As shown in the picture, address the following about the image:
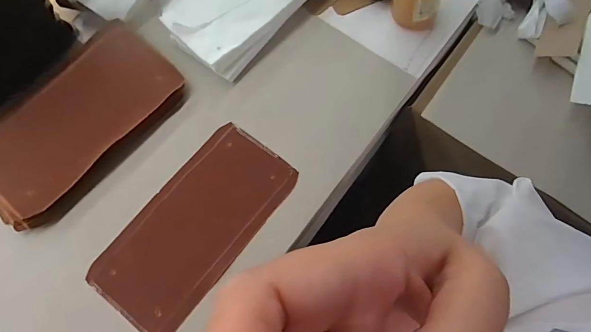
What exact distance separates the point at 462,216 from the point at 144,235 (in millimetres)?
367

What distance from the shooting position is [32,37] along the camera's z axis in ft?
1.69

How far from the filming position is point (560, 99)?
48.5 centimetres

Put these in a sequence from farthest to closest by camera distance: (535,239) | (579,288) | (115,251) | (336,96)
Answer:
1. (336,96)
2. (115,251)
3. (535,239)
4. (579,288)

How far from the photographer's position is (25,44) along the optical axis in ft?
1.68

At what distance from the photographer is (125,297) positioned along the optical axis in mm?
447

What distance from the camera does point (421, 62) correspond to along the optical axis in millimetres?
514

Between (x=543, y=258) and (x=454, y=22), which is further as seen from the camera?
(x=454, y=22)

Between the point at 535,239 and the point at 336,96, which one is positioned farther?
the point at 336,96

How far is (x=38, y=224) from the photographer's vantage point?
1.540 feet

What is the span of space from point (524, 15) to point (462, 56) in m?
0.12

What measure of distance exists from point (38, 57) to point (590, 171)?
76.7 cm

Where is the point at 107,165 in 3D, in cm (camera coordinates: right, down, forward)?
(-23.5, -0.1, 49.0)

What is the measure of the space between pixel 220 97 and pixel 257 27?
4.16 inches

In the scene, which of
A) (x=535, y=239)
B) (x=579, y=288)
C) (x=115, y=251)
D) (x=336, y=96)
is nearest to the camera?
(x=579, y=288)

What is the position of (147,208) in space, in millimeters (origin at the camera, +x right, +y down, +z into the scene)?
(-183, 53, 480)

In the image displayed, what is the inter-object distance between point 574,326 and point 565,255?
6.2 cm

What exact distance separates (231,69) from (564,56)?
484mm

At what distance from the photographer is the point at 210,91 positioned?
0.53 metres

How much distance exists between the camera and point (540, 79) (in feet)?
1.65

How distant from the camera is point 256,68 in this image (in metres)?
0.53

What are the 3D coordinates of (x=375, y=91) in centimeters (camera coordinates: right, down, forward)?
(10.9, -10.2, 50.6)

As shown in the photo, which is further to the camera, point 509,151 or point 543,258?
point 509,151
